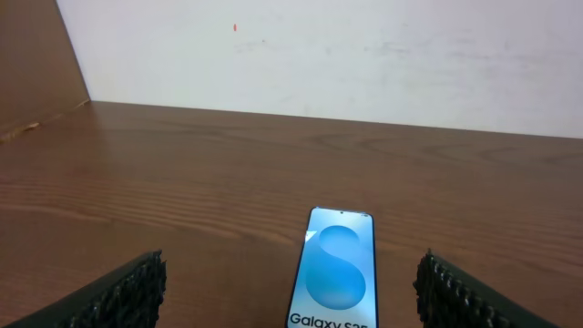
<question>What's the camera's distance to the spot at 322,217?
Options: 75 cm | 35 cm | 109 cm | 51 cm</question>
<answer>35 cm</answer>
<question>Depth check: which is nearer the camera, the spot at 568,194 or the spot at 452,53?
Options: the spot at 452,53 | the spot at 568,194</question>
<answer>the spot at 568,194</answer>
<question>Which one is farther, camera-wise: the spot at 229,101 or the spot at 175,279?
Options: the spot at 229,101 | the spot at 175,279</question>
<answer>the spot at 229,101</answer>
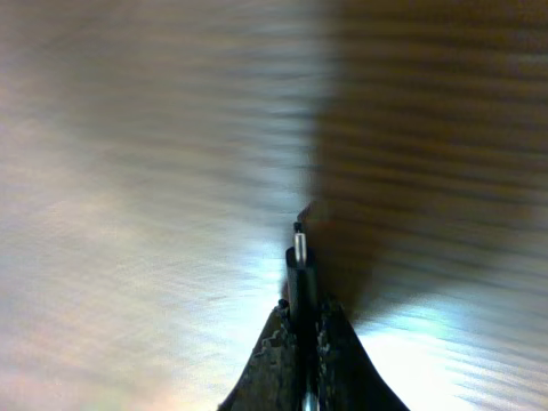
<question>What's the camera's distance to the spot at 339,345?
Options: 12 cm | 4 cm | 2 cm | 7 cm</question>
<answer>7 cm</answer>
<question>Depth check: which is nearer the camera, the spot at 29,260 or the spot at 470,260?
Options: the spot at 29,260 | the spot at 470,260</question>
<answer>the spot at 470,260</answer>
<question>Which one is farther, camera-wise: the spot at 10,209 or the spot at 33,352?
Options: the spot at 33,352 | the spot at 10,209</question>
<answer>the spot at 33,352</answer>
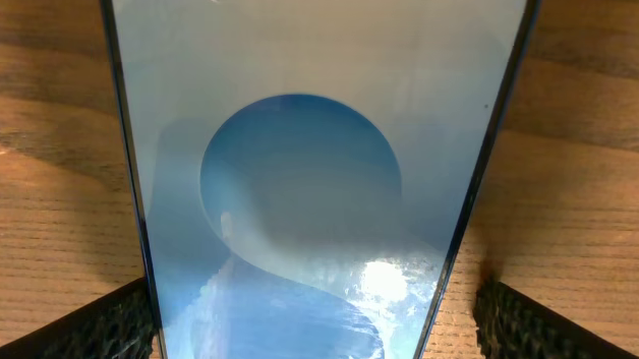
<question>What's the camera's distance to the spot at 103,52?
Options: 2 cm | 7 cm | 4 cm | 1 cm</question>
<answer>7 cm</answer>
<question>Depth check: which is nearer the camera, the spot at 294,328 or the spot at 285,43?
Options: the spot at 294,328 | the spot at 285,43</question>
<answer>the spot at 285,43</answer>
